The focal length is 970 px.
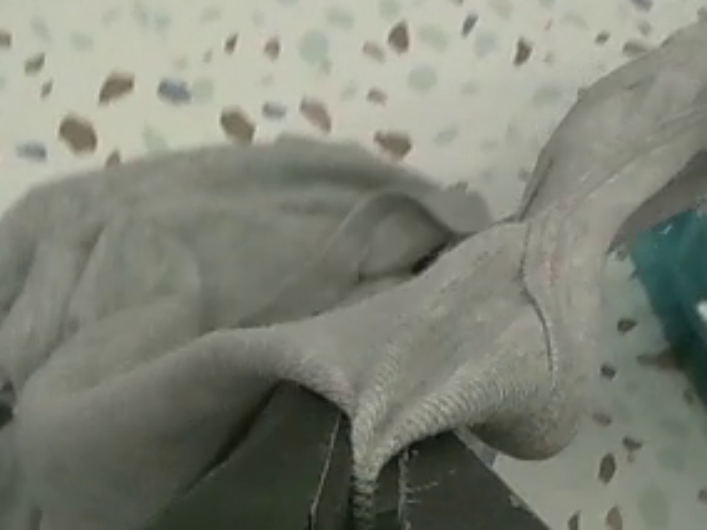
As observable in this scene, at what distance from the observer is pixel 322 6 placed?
1.657 ft

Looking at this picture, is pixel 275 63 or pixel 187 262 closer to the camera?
pixel 187 262

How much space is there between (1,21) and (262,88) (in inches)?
4.72

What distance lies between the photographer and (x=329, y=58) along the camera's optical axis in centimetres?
49.2

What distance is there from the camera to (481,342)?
12.8 cm

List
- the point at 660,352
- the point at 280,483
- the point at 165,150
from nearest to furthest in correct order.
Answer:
the point at 280,483
the point at 165,150
the point at 660,352

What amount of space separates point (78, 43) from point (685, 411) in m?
0.335

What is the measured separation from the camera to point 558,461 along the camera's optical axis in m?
0.431

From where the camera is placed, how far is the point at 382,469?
0.340ft

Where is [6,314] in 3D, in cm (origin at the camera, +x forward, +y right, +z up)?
(36.3, -12.5, -1.8)

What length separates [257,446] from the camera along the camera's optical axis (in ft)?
0.351

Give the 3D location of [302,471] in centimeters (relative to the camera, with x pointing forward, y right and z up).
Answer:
(9.9, -0.5, -2.1)

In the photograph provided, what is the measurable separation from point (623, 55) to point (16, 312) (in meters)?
0.375

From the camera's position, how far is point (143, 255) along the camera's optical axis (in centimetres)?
37.0

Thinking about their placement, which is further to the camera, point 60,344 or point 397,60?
point 397,60

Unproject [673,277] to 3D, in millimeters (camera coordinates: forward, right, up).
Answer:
(415, 140, -5)

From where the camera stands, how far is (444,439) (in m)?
0.109

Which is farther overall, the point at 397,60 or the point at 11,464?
the point at 397,60

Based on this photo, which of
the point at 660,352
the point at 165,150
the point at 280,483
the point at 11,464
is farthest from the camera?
the point at 660,352

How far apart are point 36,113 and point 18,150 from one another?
0.067 ft

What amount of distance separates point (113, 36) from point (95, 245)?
0.432 feet

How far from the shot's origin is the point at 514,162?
19.67 inches

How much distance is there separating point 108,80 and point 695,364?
0.310 metres
